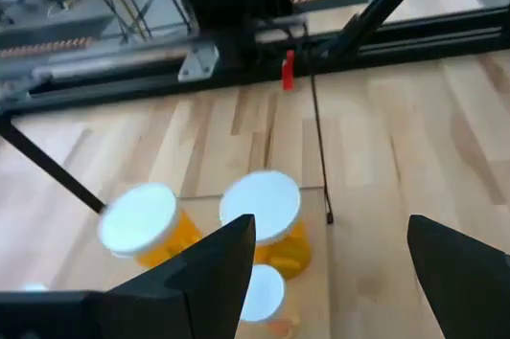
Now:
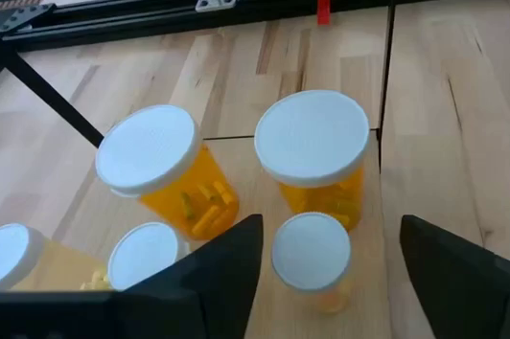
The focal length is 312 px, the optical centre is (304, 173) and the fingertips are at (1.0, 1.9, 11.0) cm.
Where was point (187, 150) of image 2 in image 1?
[171, 221]
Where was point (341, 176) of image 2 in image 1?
[282, 238]
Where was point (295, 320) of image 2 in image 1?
out of view
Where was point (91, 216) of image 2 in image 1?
[88, 271]
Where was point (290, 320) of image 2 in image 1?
out of view
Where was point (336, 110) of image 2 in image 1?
[278, 189]
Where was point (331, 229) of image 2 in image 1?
[274, 278]
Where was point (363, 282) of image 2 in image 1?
[308, 313]
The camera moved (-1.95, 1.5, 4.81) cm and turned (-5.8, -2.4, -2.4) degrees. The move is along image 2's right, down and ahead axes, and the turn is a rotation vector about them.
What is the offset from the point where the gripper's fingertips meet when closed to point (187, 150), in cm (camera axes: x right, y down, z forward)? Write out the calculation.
In image 1: (171, 221)
Lens distortion: small
Without the rotation = (171, 221) rotated by (5.8, 2.4, 2.4) degrees = (186, 183)
Shift in y = 183 - 150 = 33 px
Pixels from centre = 183 - 173 = 10 px
Depth = (focal length × move down - pixels from centre × move ahead) / shift = (312 × 1.5 - 10 × 4.81) / 33 = (468 - 48.1) / 33 = 419.9 / 33 = 12.7 cm
Right of the camera = (x - centre x) × depth / focal length = (187 - 304) × 12.7 / 312 = -4.8 cm
Down from the camera = (y - centre y) × depth / focal length = (150 - 173) × 12.7 / 312 = -0.9 cm
Offset = (right, down, depth) - fingertips = (-4.8, -0.9, 12.7) - (1.0, 1.9, 11.0) = (-5.8, -2.8, 1.7) cm
Would the fingertips close on that exact spot? no
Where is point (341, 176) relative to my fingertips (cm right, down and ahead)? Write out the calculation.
In image 1: (282, 238)
Lens distortion: small
Without the rotation = (282, 238) rotated by (5.8, 2.4, 2.4) degrees = (293, 205)
Shift in x = 293 - 341 = -48 px
Pixels from centre = 293 - 304 = -11 px
Depth = (focal length × move right - pixels from centre × move ahead) / shift = (312 × (-1.95) - (-11) × 4.81) / (-48) = (-608.4 - (-52.91)) / (-48) = -555.49 / (-48) = 11.6 cm
Right of the camera = (x - centre x) × depth / focal length = (341 - 304) × 11.6 / 312 = 1.4 cm
Down from the camera = (y - centre y) × depth / focal length = (176 - 173) × 11.6 / 312 = 0.1 cm
Offset = (right, down, depth) - fingertips = (1.4, 0.1, 11.6) - (1.0, 1.9, 11.0) = (0.4, -1.8, 0.6) cm
Would the fingertips close on that exact spot? maybe
